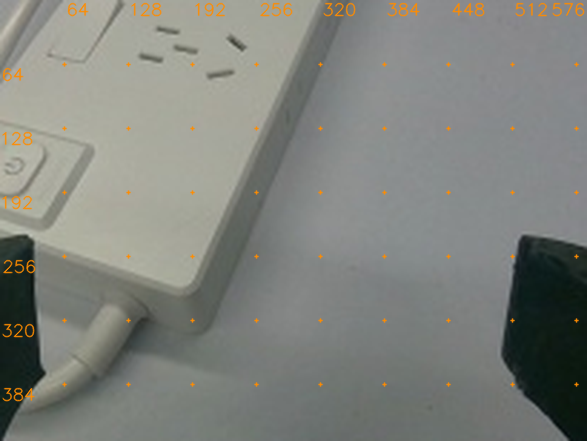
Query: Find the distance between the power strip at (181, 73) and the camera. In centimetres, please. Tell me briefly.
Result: Around 18.6 centimetres.
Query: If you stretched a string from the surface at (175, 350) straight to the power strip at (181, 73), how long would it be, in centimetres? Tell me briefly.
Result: Just about 8.2 centimetres.
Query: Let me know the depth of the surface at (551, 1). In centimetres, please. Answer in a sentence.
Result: It's 24.0 centimetres away.
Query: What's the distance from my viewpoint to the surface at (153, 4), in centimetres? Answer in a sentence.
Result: It's roughly 20.2 centimetres from the lens.
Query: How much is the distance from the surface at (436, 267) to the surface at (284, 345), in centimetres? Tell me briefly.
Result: Somewhere around 4.9 centimetres.
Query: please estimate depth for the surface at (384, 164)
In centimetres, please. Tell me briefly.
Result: Maybe 20.0 centimetres.
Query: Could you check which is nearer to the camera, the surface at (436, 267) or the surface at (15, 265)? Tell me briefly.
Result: The surface at (15, 265), it seems.
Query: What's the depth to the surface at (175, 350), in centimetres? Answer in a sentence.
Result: Its depth is about 16.6 centimetres.
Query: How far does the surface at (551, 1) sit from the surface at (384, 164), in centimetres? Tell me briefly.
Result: Approximately 9.8 centimetres.
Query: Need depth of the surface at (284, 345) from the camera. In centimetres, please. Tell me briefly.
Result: Maybe 16.7 centimetres.
